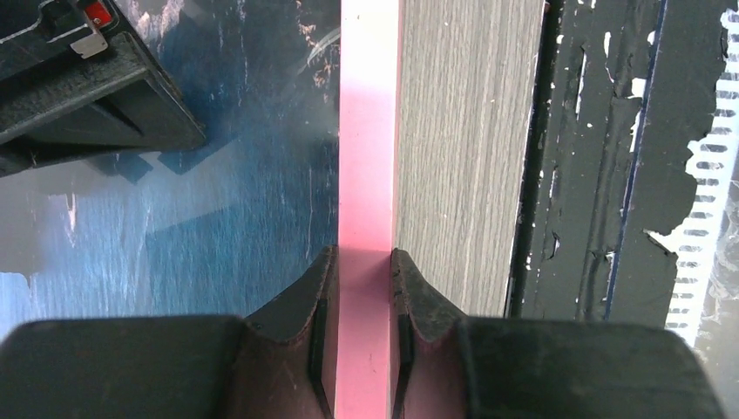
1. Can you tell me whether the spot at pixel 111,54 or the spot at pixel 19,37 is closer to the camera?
The spot at pixel 19,37.
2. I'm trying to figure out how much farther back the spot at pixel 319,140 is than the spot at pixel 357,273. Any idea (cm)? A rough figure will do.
9 centimeters.
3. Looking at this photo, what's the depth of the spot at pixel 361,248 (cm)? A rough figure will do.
14 centimeters.
